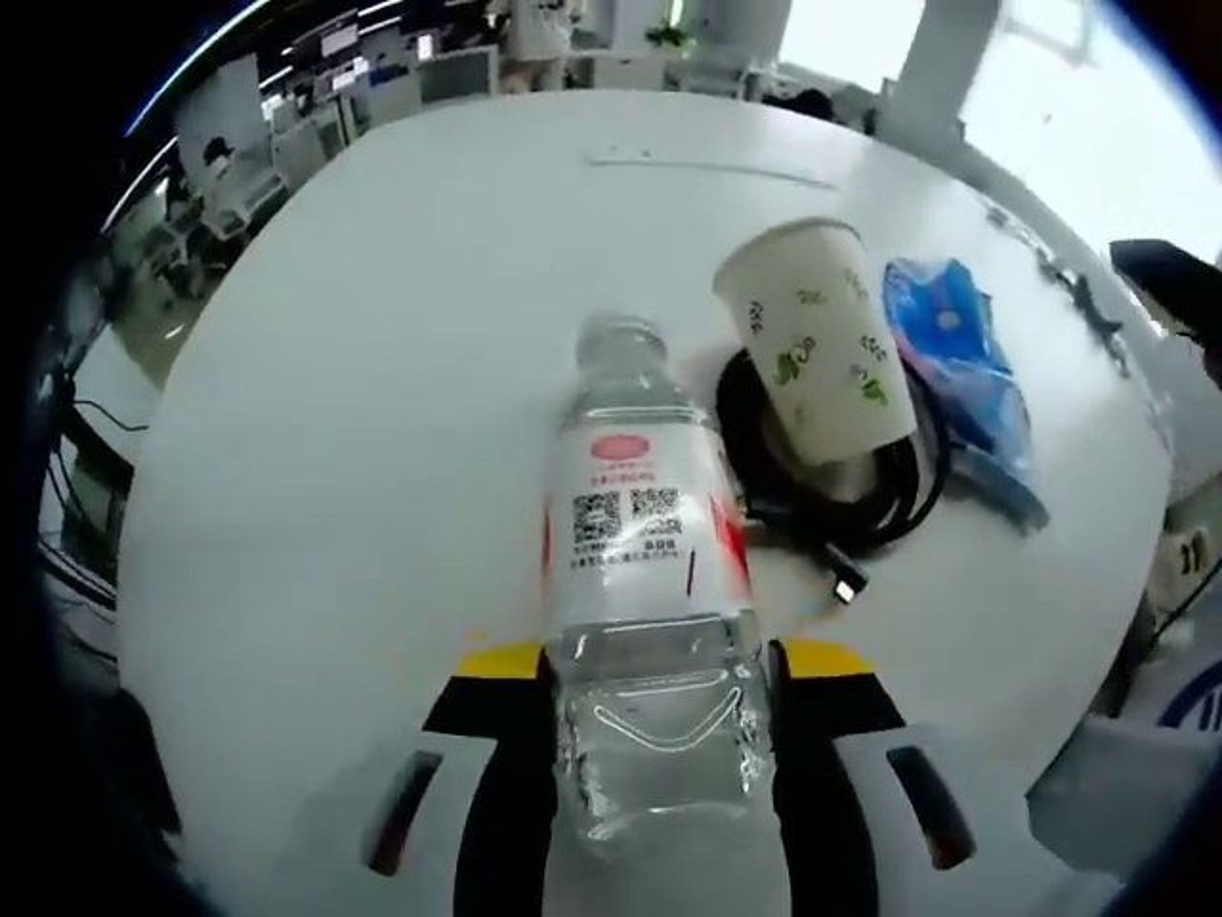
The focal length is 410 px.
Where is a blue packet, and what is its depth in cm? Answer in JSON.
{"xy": [940, 316], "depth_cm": 20.1}
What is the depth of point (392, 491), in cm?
14.4
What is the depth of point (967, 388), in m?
0.156
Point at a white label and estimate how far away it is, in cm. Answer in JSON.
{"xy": [646, 545], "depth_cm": 9.1}
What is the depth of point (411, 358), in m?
0.178
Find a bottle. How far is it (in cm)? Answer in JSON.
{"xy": [655, 631], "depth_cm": 8.3}
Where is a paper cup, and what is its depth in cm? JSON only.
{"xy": [799, 287], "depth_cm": 12.0}
